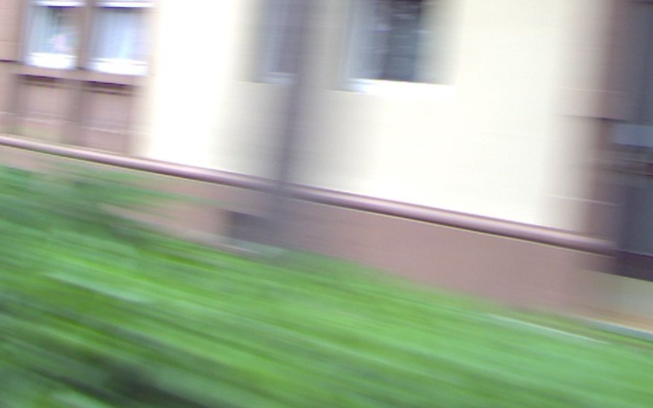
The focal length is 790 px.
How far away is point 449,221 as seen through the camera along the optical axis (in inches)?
244

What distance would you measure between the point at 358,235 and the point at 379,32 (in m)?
1.84

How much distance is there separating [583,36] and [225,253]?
11.5 feet

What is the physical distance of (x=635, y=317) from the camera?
5.90 m

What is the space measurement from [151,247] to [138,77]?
5.57 ft

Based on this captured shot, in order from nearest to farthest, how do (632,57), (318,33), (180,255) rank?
(318,33) → (632,57) → (180,255)

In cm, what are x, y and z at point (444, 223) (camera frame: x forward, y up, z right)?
(623, -14, 91)

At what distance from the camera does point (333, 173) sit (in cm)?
283

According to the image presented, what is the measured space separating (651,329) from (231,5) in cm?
438

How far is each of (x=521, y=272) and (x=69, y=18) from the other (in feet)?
19.0

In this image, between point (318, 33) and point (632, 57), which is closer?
point (318, 33)

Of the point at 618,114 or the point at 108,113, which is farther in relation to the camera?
the point at 108,113

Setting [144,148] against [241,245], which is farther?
[144,148]

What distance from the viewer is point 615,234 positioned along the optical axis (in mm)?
5909

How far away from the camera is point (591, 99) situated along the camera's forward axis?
226 inches

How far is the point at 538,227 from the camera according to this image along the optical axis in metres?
5.99

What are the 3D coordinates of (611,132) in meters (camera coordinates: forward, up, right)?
(5.80, 0.50, 2.06)

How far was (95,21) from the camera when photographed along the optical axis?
827 centimetres

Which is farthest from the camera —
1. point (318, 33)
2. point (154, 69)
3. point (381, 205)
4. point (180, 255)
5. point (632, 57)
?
point (154, 69)

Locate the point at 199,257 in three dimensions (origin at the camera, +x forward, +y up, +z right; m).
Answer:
(7.06, -0.45, -1.14)

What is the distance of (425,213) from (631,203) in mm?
1509

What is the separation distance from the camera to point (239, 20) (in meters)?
7.23

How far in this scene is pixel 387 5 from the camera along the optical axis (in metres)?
6.98
